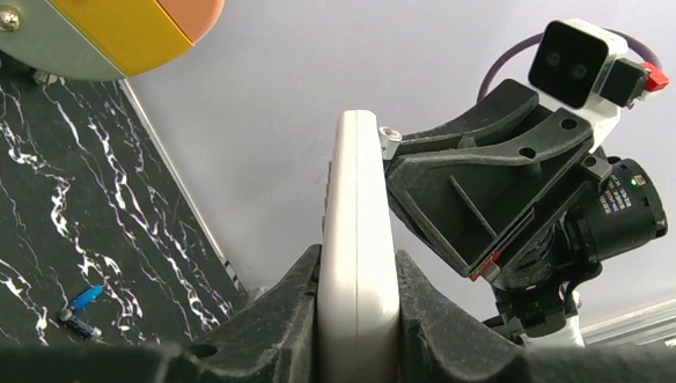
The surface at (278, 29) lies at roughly 73.5 centimeters from the camera.
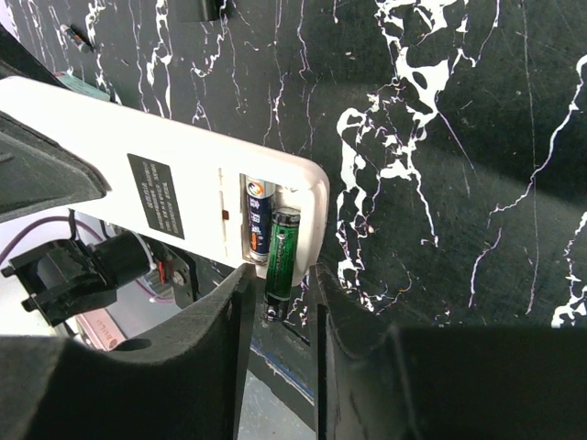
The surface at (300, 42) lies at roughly 22.8 centimeters from the camera.
